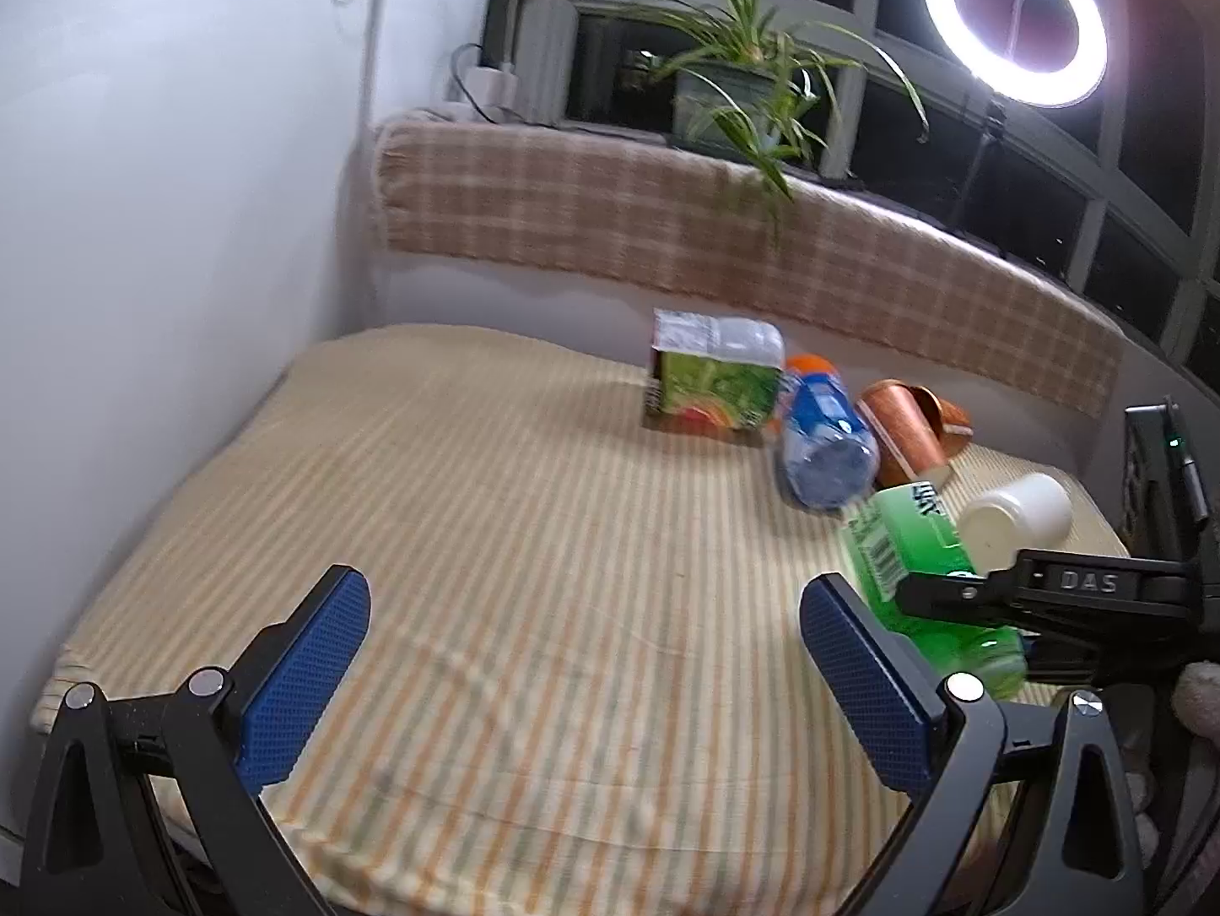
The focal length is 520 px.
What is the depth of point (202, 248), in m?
0.278
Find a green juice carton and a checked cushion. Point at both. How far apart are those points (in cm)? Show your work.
Green juice carton: at (712, 387), depth ≈ 35.0 cm
Checked cushion: at (661, 223), depth ≈ 43.9 cm
Offset across the image ≈ 15.7 cm
Depth offset = 43.9 - 35.0 = 8.9 cm
Straight-line distance = √(offset across the image² + depth offset²) = √(15.7² + 8.9²) = 18.0 cm
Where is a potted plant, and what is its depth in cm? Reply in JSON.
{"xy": [746, 79], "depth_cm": 44.3}
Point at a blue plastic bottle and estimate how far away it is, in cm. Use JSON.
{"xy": [822, 442], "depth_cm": 29.4}
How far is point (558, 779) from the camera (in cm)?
16.1
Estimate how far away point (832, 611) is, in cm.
9.1
